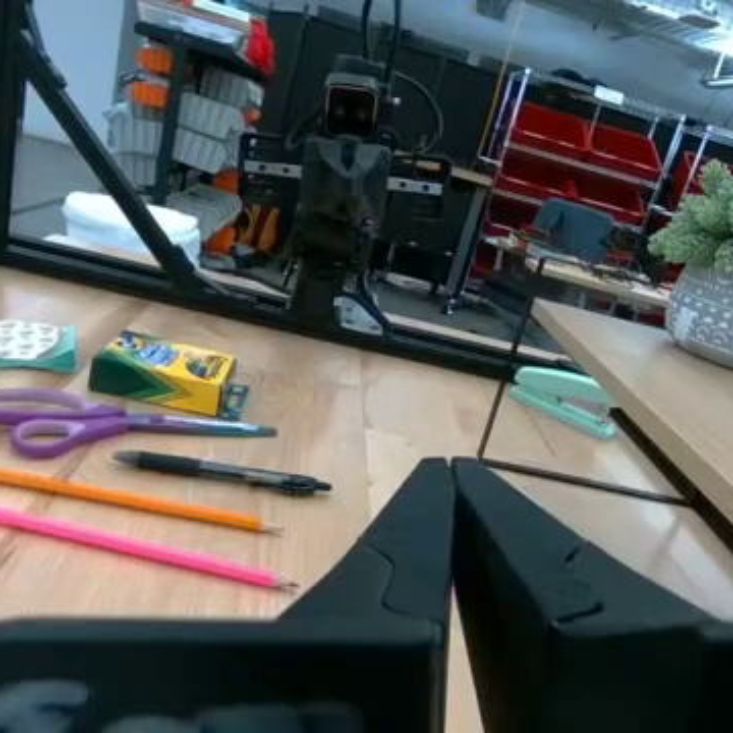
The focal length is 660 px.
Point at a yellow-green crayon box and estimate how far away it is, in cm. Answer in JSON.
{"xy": [149, 369], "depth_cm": 49.3}
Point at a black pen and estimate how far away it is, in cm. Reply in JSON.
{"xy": [294, 485], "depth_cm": 43.5}
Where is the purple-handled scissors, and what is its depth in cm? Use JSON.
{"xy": [74, 418], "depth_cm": 43.3}
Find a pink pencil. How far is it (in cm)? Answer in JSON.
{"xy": [204, 562], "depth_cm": 34.6}
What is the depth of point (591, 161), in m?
4.09
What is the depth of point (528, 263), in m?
2.51
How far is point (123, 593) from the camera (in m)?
0.31
